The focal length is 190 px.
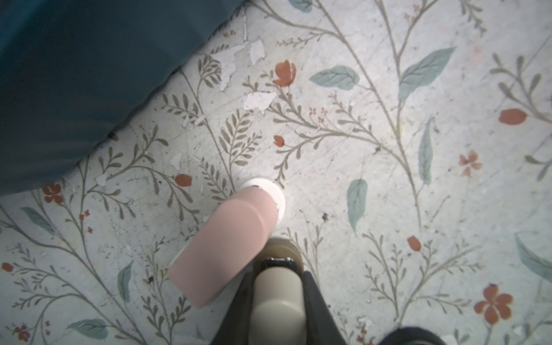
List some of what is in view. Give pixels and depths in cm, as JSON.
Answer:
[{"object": "floral counter", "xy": [388, 179], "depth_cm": 10.1}, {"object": "teal tray", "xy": [75, 75], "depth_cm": 6.5}, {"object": "pink bottle", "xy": [220, 248], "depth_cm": 7.4}]

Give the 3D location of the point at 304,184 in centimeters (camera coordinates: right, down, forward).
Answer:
(1.6, 0.6, 10.6)

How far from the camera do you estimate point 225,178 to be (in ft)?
0.366

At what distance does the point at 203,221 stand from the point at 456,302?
143mm

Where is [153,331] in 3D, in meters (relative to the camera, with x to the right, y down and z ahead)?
(-0.080, 0.098, 0.127)

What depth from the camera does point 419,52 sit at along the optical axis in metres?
0.094

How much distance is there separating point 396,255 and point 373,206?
1.08 inches

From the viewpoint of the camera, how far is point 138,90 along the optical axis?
0.316ft

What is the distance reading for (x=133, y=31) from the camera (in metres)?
0.066

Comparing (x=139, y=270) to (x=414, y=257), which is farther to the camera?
(x=139, y=270)

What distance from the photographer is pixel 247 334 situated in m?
0.067

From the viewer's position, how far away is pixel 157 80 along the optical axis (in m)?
0.100

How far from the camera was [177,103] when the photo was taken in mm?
111

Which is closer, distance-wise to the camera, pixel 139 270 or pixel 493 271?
pixel 493 271

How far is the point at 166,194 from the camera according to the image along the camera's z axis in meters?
0.117

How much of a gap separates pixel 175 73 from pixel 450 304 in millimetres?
190

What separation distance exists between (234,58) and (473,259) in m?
0.159
